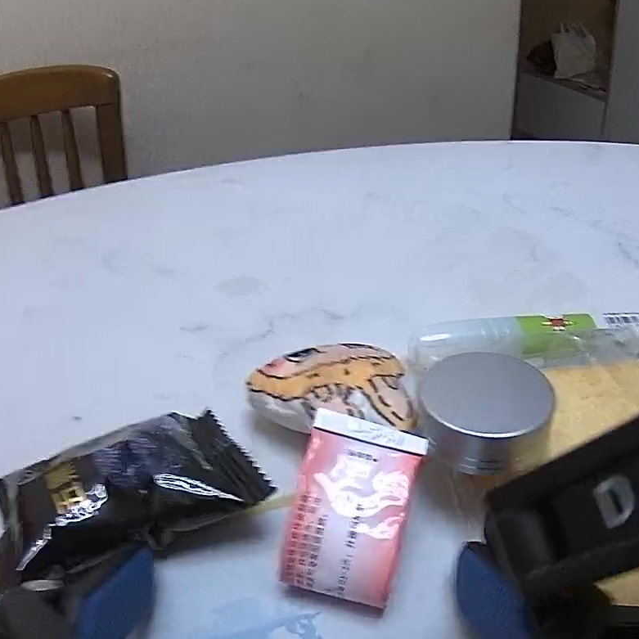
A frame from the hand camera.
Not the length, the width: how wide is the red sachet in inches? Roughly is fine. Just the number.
1
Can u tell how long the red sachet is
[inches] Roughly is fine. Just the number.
2
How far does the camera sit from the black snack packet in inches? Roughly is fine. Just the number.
6
